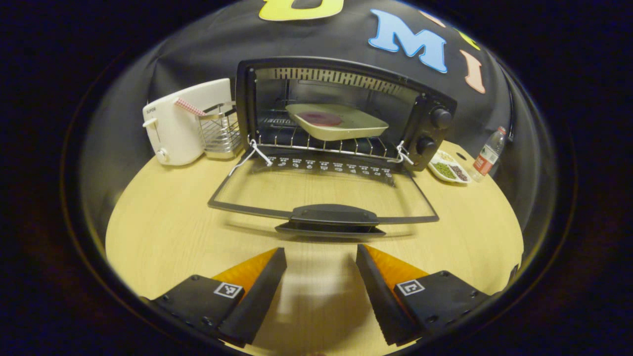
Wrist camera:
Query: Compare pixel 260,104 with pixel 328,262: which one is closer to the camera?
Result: Closer: pixel 328,262
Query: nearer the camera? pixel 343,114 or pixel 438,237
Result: pixel 438,237
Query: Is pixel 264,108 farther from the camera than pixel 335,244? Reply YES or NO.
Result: YES
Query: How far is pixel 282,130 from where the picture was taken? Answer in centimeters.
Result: That's 29.1 cm.
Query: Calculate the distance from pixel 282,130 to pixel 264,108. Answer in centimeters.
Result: Around 6.4 cm, point to point.
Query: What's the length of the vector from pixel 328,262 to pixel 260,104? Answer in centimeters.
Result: Best guess: 28.3 cm.
